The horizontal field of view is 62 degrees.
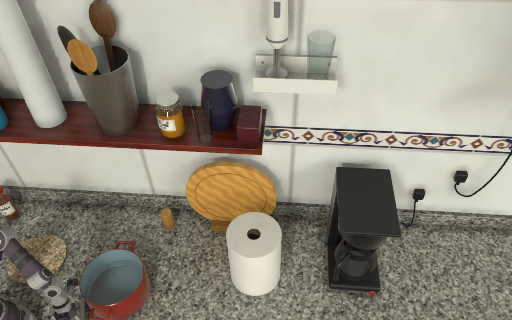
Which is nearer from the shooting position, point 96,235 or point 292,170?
point 292,170

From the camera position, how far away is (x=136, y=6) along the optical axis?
3.595ft

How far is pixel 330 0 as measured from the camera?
1.04m

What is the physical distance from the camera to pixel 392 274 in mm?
1448

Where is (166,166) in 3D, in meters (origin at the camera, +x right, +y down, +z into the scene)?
(-0.319, 0.023, 1.522)

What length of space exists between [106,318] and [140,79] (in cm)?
71.1

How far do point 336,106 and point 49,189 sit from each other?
3.784 ft

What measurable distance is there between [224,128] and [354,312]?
71.5 centimetres

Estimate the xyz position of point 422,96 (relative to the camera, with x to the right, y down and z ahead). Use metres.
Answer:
(0.472, -0.180, 1.211)

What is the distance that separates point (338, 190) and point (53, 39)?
92.4cm

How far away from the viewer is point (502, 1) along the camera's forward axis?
100.2cm

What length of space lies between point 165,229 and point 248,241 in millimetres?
448

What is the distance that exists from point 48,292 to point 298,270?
0.77m

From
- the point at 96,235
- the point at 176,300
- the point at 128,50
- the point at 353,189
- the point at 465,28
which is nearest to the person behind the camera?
the point at 465,28

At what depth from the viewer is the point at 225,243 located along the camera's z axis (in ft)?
5.08

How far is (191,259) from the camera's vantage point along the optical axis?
1.50 m

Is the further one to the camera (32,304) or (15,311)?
(32,304)

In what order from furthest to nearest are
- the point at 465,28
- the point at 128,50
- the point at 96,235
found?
1. the point at 96,235
2. the point at 128,50
3. the point at 465,28

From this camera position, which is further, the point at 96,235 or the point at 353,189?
the point at 96,235

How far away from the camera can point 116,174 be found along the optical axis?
1578 millimetres

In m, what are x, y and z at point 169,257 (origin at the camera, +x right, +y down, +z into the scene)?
(-0.306, 0.345, 1.512)

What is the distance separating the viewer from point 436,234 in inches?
61.31

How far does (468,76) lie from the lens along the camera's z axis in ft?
3.78
